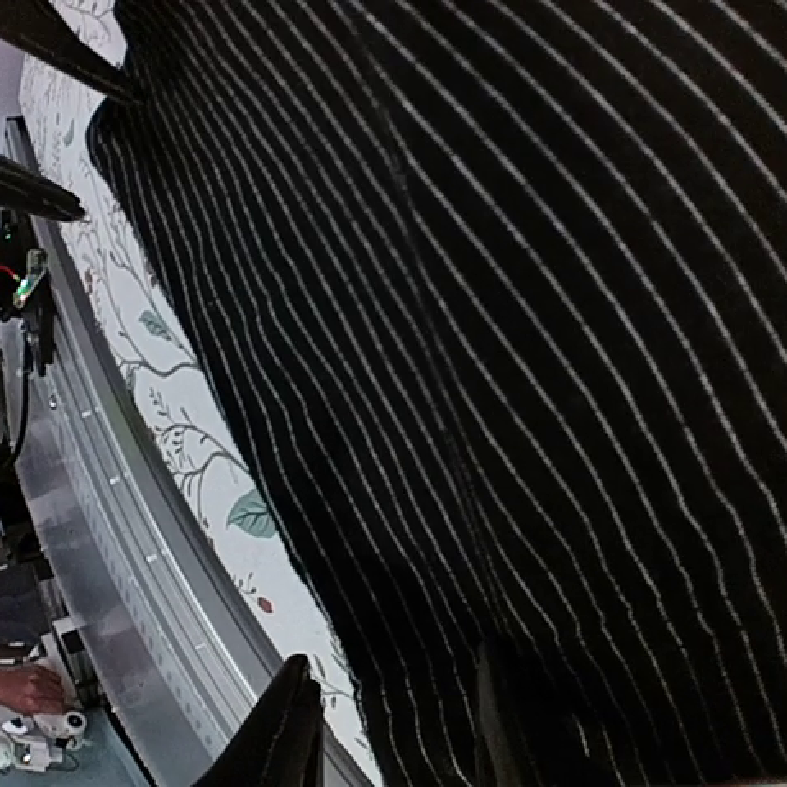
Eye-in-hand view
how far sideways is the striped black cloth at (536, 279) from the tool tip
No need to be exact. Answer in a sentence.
Seen from the wrist camera, the striped black cloth is offset from the fingertips by 2 cm to the right.
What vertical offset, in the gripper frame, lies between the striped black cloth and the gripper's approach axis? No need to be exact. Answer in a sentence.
In the end effector frame, the vertical misalignment between the approach axis and the striped black cloth is 7 cm up.
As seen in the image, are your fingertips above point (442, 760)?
Yes.
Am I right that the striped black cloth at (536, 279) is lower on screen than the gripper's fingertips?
No.
